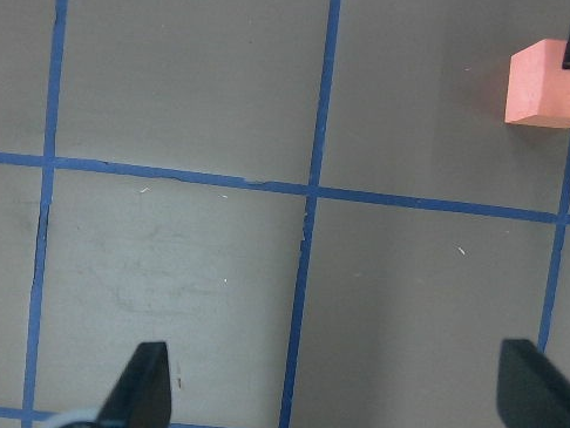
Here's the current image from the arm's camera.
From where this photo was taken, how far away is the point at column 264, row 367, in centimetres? I'd say 51.8 cm.
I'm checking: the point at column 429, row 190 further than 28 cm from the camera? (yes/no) yes
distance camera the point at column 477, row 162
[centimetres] Roughly 51.0 cm.
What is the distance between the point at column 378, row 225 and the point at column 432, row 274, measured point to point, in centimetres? Straight line: 7.0 cm.
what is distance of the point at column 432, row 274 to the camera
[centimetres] 51.7 cm or so.
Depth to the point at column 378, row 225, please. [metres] 0.511 m, roughly.
